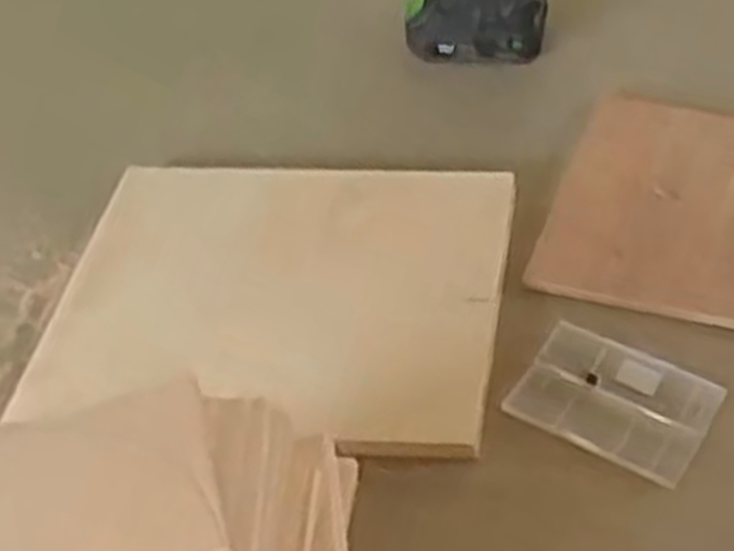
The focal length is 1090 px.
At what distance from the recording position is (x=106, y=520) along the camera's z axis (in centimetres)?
51.5

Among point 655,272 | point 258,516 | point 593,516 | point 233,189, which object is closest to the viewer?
point 258,516

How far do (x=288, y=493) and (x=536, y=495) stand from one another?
181 mm

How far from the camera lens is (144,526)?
508 mm

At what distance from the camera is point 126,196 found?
904 mm

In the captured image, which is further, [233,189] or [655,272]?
[233,189]

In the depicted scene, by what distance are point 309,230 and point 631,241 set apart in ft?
0.783

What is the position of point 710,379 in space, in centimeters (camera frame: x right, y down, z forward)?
(22.8, 7.1, 70.0)

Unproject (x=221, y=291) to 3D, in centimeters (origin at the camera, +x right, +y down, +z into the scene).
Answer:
(-9.6, 1.0, 79.2)

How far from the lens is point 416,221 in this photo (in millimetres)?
825

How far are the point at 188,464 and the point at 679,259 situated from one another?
16.17 inches

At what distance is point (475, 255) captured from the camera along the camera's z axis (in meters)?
0.796

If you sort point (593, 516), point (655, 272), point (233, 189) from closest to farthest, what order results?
point (593, 516)
point (655, 272)
point (233, 189)

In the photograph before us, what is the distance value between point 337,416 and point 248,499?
7.89 inches

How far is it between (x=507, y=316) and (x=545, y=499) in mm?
161

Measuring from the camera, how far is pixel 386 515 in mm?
691

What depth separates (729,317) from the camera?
0.731 metres

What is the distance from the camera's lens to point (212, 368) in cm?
74.8

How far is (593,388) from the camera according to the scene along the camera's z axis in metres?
0.713

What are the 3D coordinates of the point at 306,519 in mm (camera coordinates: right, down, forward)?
(-28, 124, 579)

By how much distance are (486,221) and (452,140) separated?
0.114m

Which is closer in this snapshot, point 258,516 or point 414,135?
point 258,516

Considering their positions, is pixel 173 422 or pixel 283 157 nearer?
pixel 173 422
